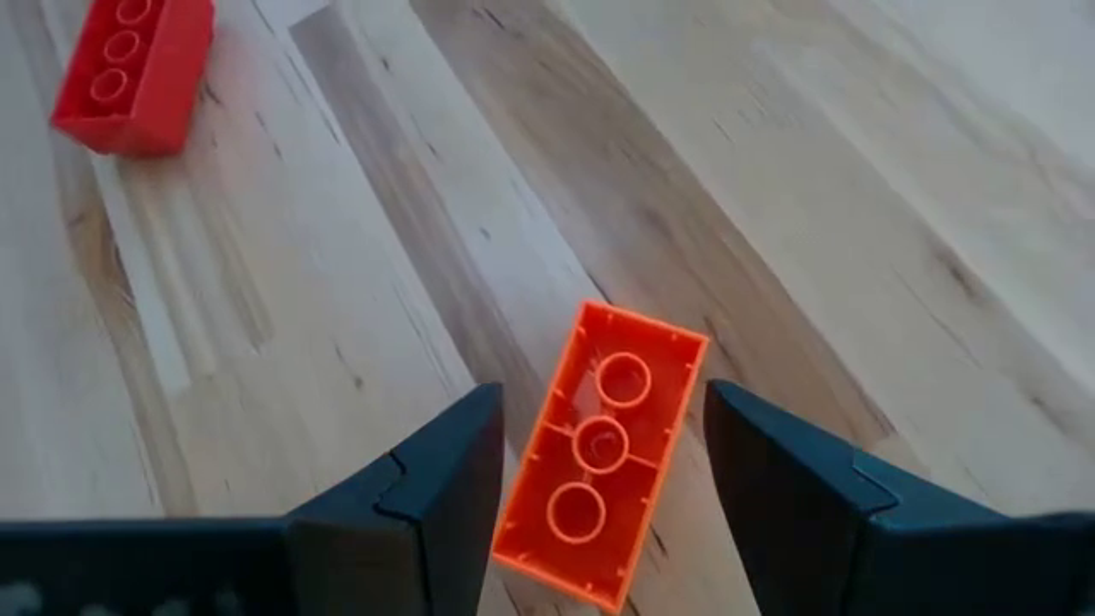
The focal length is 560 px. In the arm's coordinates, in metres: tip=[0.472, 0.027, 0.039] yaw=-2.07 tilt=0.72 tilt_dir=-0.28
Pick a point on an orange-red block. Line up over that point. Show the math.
Orange-red block: pixel (603, 449)
Where the gripper would land: (619, 418)
Gap right in the image: about -0.004 m
Gap up in the image: about -0.007 m
Image right, in the arm's axes = (cos(yaw), sin(yaw)) = (cos(-2.07), sin(-2.07)) = (-0.479, -0.878)
Image up, in the arm's axes = (-sin(yaw), cos(yaw)) = (0.878, -0.479)
Move = gap right * image right + gap up * image up = -0.004 * (-0.479, -0.878) + (-0.007) * (0.878, -0.479) = (-0.004, 0.007) m
Goal = tip + move = (0.472, 0.027) + (-0.004, 0.007) = (0.468, 0.034) m
Distance to move = sqrt((-0.004)^2 + 0.007^2) = 0.008 m
Lined up before the move (within 0.02 m)? 0.008 < 0.02, so yes
